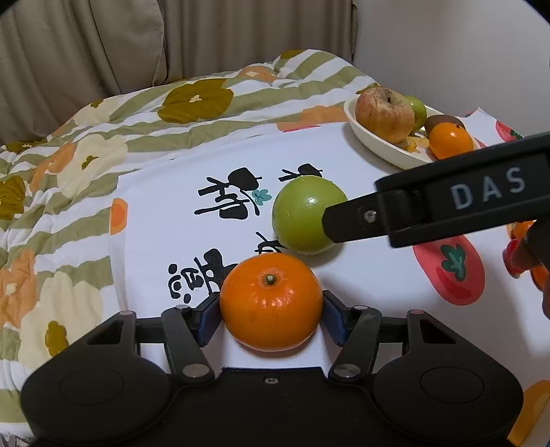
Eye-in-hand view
- How is the green apple positioned relative to the camera? Give its x, y, z in cm, where the axes are x right, y down, z forward.
= (2.0, -1.6, 16.0)
